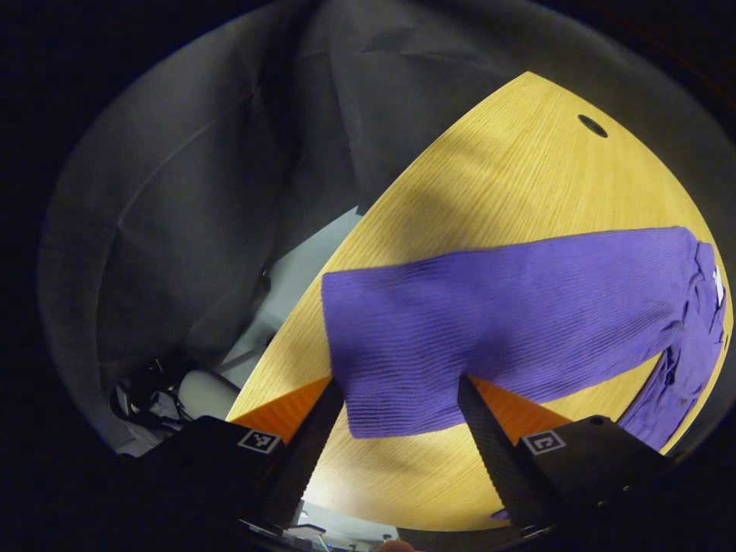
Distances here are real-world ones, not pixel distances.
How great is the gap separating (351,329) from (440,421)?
9.7 centimetres

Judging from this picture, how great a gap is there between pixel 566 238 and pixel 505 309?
3.70 inches

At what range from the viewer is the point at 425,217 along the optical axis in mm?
177

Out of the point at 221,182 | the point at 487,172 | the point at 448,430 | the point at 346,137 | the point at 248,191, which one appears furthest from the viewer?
the point at 346,137

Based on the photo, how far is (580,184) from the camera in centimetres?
16.6

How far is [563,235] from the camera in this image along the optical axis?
6.20 inches

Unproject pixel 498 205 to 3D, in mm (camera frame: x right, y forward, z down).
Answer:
(104, 171, -66)

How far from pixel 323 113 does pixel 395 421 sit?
72.8 centimetres

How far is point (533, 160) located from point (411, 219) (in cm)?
15.3

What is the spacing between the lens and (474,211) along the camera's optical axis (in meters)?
0.17

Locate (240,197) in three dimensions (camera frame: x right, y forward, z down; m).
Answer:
(-0.282, 0.457, -0.191)

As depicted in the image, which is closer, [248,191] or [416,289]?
[416,289]

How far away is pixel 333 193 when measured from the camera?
0.79m

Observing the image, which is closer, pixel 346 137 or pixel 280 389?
pixel 280 389

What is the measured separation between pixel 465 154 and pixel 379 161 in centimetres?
61.9

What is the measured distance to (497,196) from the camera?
17.3 cm

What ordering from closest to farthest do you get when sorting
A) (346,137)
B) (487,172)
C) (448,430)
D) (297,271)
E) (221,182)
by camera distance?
(448,430) → (487,172) → (221,182) → (346,137) → (297,271)

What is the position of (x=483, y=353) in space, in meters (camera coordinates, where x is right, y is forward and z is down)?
(0.078, 0.147, 0.060)

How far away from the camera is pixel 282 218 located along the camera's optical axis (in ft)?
2.17

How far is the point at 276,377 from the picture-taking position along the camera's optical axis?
166mm

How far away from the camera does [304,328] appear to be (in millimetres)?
172
